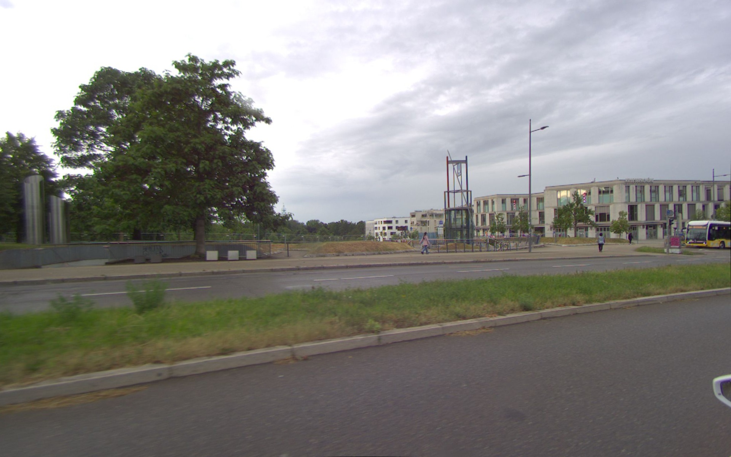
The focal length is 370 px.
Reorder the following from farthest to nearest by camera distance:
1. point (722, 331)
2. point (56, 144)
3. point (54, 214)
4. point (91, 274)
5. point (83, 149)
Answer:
point (83, 149)
point (56, 144)
point (54, 214)
point (91, 274)
point (722, 331)

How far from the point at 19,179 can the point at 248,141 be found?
2196 centimetres

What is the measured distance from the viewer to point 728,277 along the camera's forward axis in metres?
10.9

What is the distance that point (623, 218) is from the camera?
2784 inches

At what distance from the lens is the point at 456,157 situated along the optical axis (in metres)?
50.5

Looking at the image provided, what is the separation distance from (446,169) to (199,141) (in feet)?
123

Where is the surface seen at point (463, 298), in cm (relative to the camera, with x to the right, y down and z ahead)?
(182, 123, 719)

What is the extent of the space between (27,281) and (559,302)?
526 inches

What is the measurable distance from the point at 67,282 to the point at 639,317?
44.5 feet

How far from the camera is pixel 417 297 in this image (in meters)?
7.12

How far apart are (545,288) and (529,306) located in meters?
1.71

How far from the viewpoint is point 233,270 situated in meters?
13.4

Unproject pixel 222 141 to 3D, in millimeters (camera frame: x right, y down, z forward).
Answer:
(-8065, -4758, 20782)

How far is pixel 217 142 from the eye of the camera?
19.6 meters

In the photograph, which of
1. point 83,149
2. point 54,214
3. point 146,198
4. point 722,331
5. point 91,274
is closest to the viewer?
point 722,331

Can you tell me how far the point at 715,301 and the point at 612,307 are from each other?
297cm

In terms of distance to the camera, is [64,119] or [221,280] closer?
[221,280]

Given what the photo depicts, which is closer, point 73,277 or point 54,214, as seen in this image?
point 73,277

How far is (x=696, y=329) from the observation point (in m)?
5.75

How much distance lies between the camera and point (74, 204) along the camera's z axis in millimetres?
26409

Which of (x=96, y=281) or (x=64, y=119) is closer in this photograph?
(x=96, y=281)

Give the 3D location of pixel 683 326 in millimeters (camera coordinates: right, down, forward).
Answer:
(5005, 1451, 5956)

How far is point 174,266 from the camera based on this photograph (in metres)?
13.4
